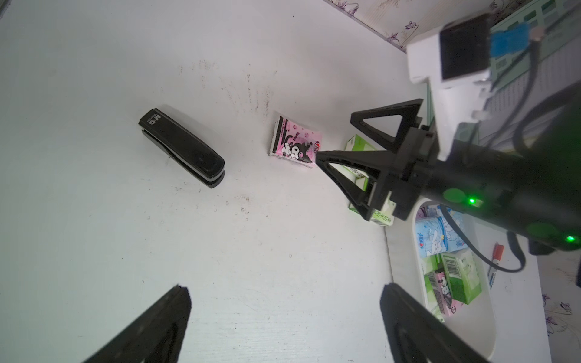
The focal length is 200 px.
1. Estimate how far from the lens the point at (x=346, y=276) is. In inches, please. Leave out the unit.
12.7
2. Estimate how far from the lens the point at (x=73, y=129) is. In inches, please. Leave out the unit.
8.9
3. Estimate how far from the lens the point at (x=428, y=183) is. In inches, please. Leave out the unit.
7.1
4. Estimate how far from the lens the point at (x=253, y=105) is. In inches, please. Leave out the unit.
12.3
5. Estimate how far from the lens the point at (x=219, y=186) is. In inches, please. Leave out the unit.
10.7
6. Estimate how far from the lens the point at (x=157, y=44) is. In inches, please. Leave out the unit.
10.8
